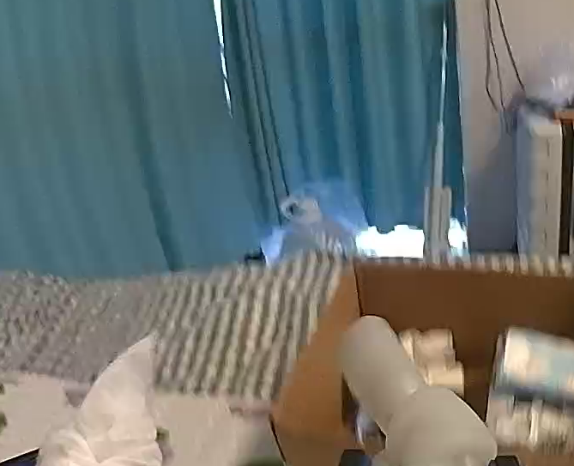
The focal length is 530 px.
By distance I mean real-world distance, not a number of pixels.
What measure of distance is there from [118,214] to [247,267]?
1.020 meters

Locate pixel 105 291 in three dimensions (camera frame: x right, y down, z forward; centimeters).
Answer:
(-27.8, 7.6, 77.2)

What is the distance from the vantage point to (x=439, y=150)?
2.065m

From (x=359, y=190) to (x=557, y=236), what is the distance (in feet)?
2.998

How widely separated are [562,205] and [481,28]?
77.5 centimetres

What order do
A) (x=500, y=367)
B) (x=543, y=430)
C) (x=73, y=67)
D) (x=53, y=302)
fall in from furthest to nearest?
(x=73, y=67), (x=53, y=302), (x=500, y=367), (x=543, y=430)

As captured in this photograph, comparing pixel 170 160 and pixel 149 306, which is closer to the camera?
pixel 149 306

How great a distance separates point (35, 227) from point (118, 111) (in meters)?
0.473

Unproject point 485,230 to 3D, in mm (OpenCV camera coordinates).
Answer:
(828, -23, 2127)

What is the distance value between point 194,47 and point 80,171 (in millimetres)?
771

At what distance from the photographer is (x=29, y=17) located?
1.210 meters

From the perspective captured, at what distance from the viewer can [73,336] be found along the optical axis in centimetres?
68.0

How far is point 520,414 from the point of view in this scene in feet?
1.057

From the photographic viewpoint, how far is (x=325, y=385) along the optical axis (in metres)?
0.378

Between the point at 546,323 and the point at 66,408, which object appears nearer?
the point at 546,323

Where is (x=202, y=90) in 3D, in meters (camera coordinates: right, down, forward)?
(-0.349, -0.561, 2.032)

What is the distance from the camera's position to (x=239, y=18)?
2149 millimetres

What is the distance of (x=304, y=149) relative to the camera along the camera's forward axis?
2316 millimetres

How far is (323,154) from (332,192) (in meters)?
0.203

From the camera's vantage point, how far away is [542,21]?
5.671ft

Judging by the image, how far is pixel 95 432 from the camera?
15.8 cm

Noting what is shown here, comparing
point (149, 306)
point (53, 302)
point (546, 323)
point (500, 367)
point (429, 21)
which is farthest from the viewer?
point (429, 21)

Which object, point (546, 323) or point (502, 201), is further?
point (502, 201)
